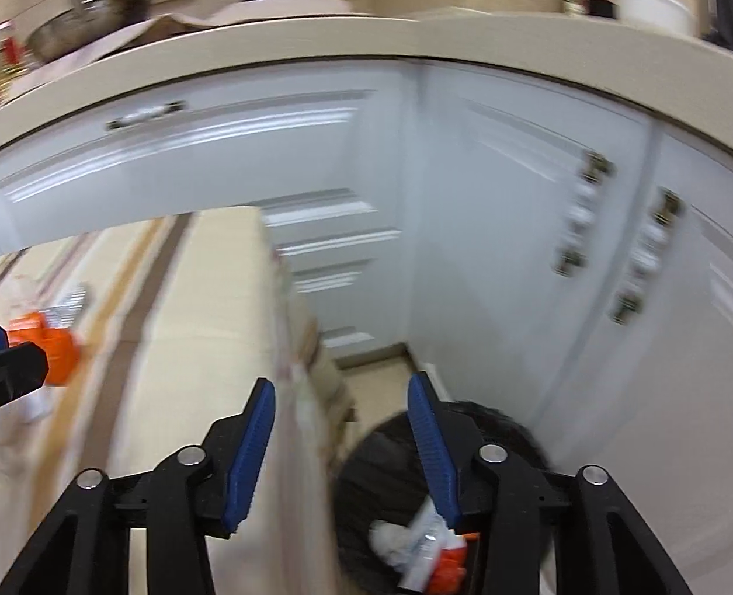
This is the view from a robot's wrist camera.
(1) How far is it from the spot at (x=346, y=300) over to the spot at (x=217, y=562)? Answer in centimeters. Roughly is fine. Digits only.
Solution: 62
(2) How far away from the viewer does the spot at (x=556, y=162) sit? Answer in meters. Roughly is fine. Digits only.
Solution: 0.30
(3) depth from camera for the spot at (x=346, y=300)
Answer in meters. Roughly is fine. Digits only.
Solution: 0.73
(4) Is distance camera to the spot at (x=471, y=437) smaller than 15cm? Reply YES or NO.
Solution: YES
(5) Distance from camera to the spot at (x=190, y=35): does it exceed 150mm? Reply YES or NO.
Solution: YES
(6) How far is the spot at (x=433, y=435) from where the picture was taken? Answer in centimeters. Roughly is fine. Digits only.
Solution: 9
